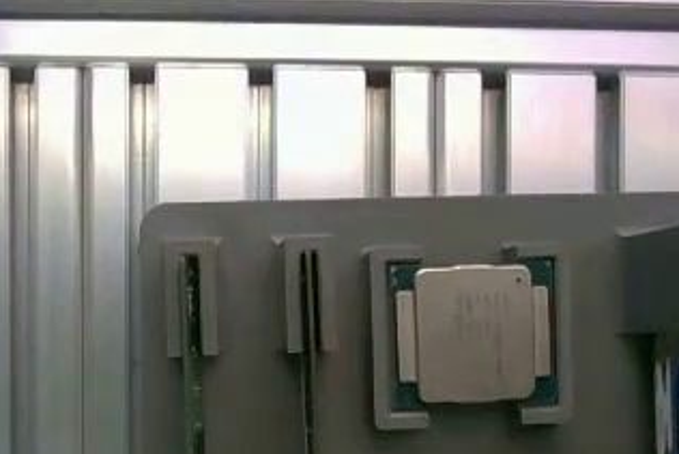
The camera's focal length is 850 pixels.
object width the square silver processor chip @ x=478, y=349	4 cm
